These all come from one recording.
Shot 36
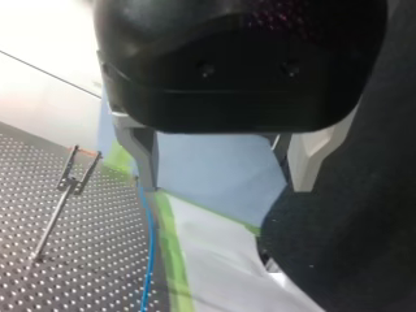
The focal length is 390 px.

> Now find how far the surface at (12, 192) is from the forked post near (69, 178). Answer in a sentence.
The distance of the forked post near (69, 178) from the surface at (12, 192) is about 191 mm.
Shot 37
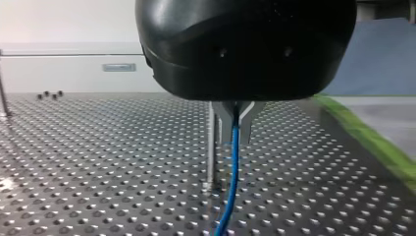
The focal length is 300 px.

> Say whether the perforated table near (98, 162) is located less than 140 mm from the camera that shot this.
No.
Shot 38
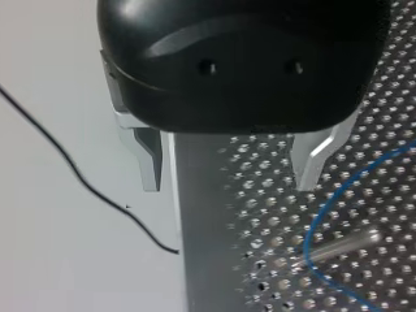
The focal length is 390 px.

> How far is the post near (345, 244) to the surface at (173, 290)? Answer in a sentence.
As the crow flies, the post near (345, 244) to the surface at (173, 290) is 173 mm.
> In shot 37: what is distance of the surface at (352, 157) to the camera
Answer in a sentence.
Seen from the camera, the surface at (352, 157) lies at a depth of 366 mm.
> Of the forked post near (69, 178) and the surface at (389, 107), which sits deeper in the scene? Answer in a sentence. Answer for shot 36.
Between the surface at (389, 107) and the forked post near (69, 178), the one that lies farther from the camera is the surface at (389, 107).
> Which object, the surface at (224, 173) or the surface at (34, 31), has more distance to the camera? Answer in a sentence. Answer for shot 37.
Given the surface at (224, 173) and the surface at (34, 31), the farther one from the lens is the surface at (34, 31).
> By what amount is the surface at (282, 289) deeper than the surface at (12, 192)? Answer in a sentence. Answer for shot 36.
The depth offset of the surface at (282, 289) relative to the surface at (12, 192) is 238 mm.
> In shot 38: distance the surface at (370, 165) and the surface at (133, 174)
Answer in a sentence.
The real-world distance between the surface at (370, 165) and the surface at (133, 174) is approximately 243 mm.
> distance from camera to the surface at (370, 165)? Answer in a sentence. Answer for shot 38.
Along the camera's viewing axis, the surface at (370, 165) is 411 mm out.
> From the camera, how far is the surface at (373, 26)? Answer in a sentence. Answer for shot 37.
The camera's distance to the surface at (373, 26) comes out to 1032 mm.
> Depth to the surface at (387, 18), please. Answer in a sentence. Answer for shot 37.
The z-distance from the camera to the surface at (387, 18) is 1079 mm.
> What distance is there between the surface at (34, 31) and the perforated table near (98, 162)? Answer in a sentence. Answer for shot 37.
Measured in 3D, the distance from the surface at (34, 31) to the perforated table near (98, 162) is 1204 mm.
